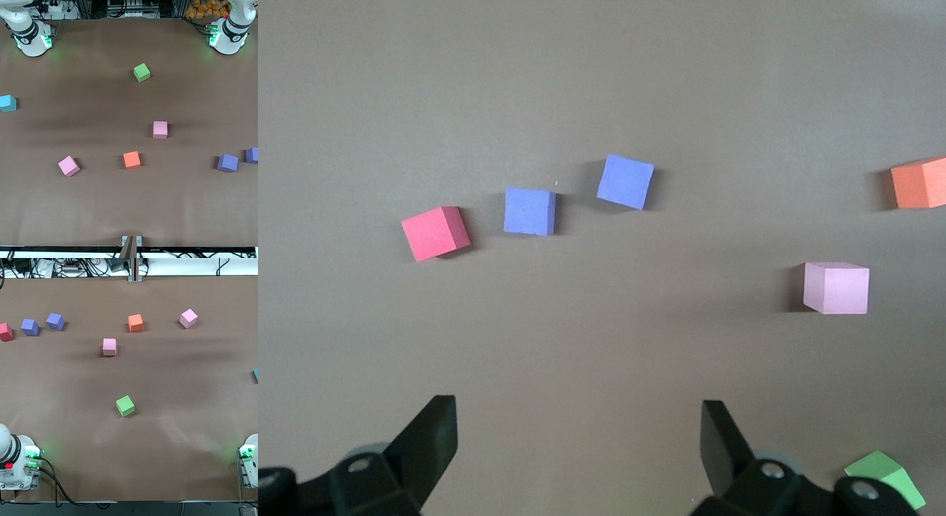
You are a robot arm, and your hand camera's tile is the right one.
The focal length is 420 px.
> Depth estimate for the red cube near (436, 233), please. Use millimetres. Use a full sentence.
The red cube near (436, 233) appears at a camera distance of 557 mm.
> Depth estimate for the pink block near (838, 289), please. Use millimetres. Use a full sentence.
The pink block near (838, 289) appears at a camera distance of 551 mm.
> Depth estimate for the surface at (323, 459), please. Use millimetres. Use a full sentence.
The surface at (323, 459) appears at a camera distance of 661 mm.
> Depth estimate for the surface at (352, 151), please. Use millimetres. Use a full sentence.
The surface at (352, 151) appears at a camera distance of 601 mm.
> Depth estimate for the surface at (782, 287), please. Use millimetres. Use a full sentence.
The surface at (782, 287) appears at a camera distance of 620 mm.
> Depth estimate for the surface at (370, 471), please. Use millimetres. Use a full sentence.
The surface at (370, 471) appears at a camera distance of 102 mm.
